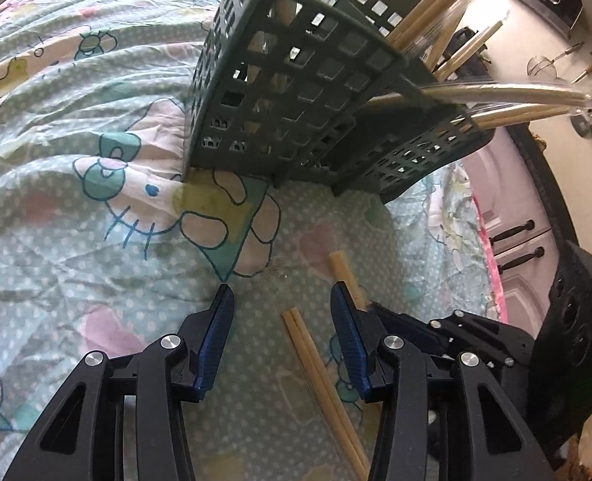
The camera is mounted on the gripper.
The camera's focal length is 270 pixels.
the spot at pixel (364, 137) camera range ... 14.0 cm
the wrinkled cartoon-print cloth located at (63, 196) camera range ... 8.4 cm
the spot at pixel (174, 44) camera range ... 15.3 cm
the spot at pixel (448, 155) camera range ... 16.4 cm
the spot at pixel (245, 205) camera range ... 14.1 cm
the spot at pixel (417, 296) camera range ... 19.8 cm
